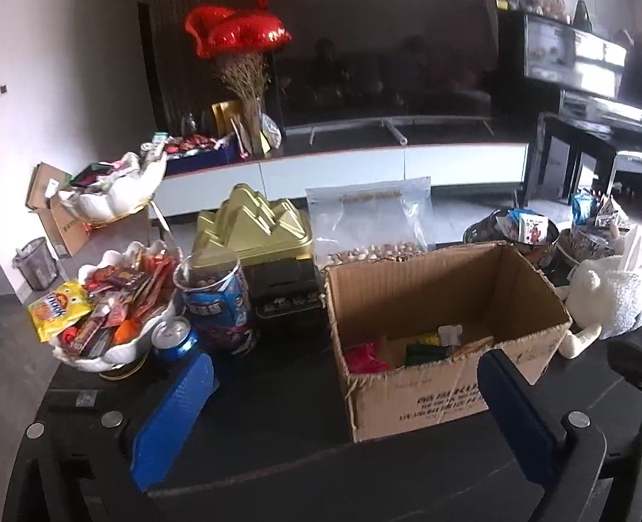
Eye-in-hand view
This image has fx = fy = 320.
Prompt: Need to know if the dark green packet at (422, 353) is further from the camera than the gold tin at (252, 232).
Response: no

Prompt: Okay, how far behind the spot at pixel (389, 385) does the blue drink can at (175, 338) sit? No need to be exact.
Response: approx. 0.10 m

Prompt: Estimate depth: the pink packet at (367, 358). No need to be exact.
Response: approx. 0.38 m

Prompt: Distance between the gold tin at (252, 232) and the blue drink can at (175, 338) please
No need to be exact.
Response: approx. 0.21 m

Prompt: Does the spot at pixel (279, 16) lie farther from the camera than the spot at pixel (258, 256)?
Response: yes

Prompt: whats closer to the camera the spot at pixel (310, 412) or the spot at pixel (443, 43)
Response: the spot at pixel (310, 412)

